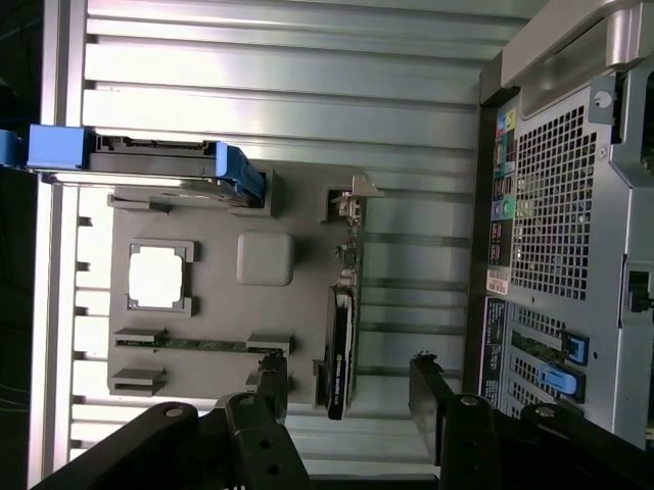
Operator: I'm wondering how far the gpu at (x=341, y=353) is from the spot at pixel (x=448, y=114).
a) 12.8 centimetres
b) 22.6 centimetres
Robot: b
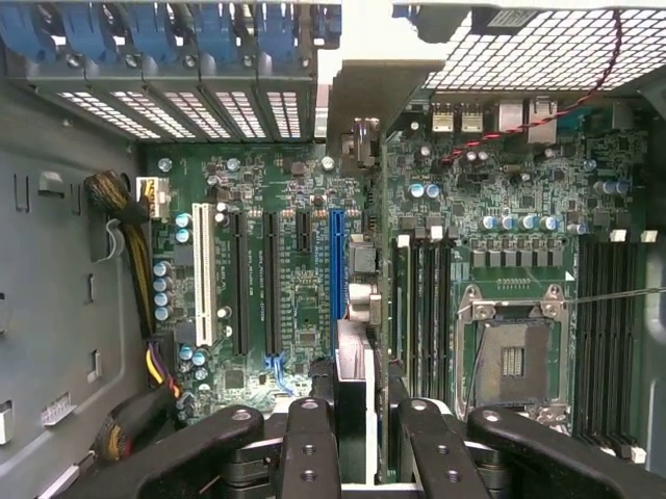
Operator: I'm wondering how far the gpu at (x=354, y=386) is from the spot at pixel (x=629, y=377).
a) 25.2 centimetres
b) 43.9 centimetres
c) 14.5 centimetres
Robot: a
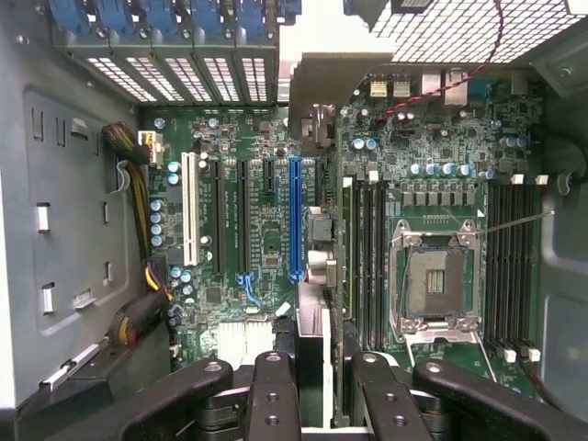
Operator: I'm wondering how far the spot at pixel (x=107, y=326) is from the empty processor socket at (x=436, y=277).
a) 24.8 centimetres
b) 50.1 centimetres
c) 35.3 centimetres
d) 17.5 centimetres
Robot: a
